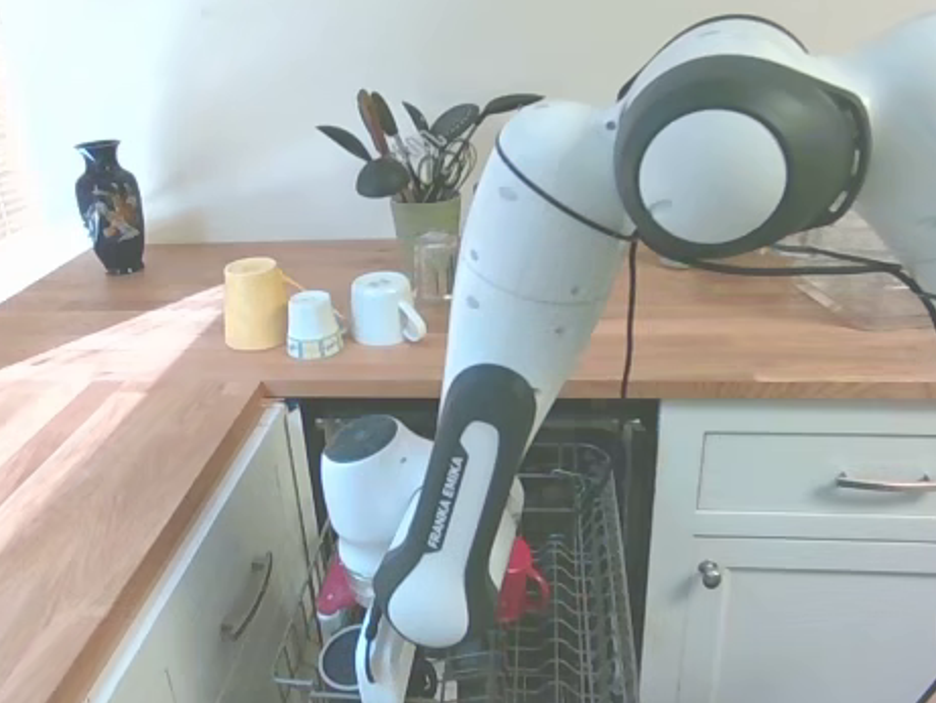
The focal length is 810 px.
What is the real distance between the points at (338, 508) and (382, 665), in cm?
14.8
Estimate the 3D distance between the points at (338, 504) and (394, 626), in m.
0.136
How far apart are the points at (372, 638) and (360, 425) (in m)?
0.189
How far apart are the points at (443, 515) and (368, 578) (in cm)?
13.9
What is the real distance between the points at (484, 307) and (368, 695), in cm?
38.9
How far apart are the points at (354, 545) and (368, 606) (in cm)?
7.6
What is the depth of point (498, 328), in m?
0.581
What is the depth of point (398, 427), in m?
0.709
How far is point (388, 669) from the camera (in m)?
0.721
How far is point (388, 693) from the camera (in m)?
0.730
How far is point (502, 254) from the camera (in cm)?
57.8
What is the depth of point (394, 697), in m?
0.733
